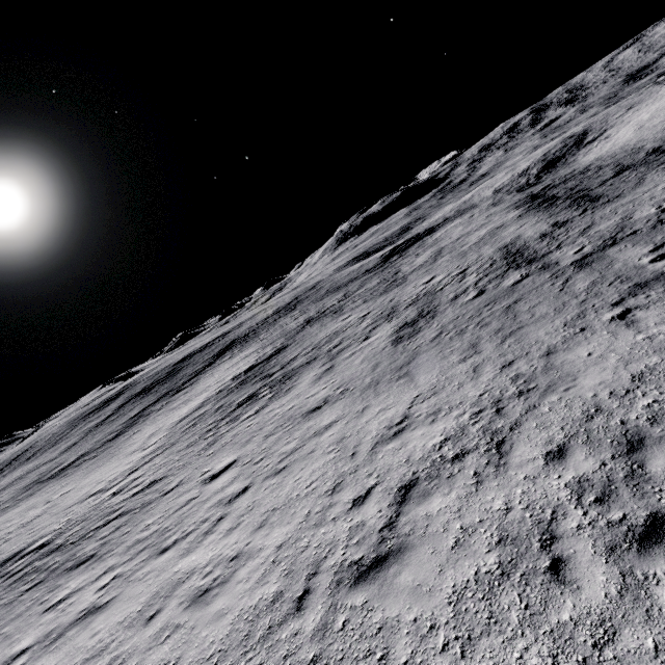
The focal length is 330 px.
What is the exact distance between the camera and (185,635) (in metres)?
6.41

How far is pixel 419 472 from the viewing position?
757 cm

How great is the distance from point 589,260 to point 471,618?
49.3 feet

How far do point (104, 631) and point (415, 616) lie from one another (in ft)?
25.5

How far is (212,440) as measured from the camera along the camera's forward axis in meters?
18.6

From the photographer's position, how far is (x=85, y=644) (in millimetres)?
7633

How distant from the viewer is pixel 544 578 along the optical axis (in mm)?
4340

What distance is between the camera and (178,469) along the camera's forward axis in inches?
669

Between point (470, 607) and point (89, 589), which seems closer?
point (470, 607)

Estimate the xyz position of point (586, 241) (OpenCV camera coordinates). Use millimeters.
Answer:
(12368, -4426, 16188)

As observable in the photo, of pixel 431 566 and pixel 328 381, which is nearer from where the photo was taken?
pixel 431 566

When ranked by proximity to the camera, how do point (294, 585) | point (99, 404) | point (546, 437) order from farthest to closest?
point (99, 404) > point (546, 437) > point (294, 585)

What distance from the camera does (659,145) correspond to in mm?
25391

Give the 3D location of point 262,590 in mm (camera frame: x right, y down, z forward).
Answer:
(-1377, 5069, 6527)

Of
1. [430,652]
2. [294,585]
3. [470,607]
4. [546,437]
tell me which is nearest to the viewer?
[430,652]

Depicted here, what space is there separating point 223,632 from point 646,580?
6531mm

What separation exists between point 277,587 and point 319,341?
21.3 metres

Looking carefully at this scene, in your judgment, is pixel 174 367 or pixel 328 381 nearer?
pixel 328 381

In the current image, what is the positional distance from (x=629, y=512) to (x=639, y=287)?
881cm

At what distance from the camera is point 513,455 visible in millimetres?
6648

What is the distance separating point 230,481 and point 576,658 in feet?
36.3

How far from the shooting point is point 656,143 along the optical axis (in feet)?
85.8

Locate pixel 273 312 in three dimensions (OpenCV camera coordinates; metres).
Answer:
(-10.35, -3.57, 58.62)
